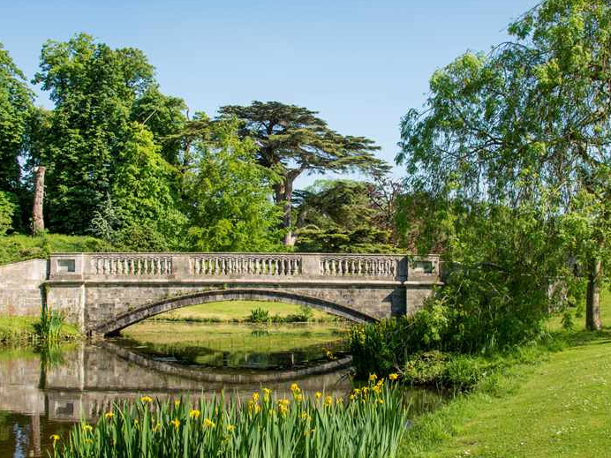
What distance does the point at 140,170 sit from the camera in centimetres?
3974

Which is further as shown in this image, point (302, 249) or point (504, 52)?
point (302, 249)

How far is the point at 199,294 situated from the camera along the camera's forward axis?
77.2 ft

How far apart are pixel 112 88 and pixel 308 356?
25052 millimetres

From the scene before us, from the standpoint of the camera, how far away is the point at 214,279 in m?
23.4

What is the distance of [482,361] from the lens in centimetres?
1489

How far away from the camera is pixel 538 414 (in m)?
9.34

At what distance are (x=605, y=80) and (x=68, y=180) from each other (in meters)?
32.0

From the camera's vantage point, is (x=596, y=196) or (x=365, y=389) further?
(x=596, y=196)

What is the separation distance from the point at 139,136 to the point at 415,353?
81.5 feet

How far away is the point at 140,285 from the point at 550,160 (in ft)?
43.9

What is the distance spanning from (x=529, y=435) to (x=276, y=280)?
598 inches

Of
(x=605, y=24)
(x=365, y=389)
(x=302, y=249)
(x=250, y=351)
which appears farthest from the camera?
(x=302, y=249)

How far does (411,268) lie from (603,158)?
737cm

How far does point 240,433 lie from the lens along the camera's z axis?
23.5 ft

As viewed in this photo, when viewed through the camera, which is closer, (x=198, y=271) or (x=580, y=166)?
(x=580, y=166)

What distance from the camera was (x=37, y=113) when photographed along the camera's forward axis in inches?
1759

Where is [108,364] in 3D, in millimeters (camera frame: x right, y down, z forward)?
(-4975, 3433, 19746)

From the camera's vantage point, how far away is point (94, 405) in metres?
14.2

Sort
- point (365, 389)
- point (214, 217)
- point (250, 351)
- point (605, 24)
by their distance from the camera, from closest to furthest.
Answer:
point (365, 389) → point (605, 24) → point (250, 351) → point (214, 217)

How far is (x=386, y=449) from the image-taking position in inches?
320

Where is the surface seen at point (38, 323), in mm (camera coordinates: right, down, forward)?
(-8172, 2895, 24029)

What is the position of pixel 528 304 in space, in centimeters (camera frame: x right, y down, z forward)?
(463, 156, 1601)
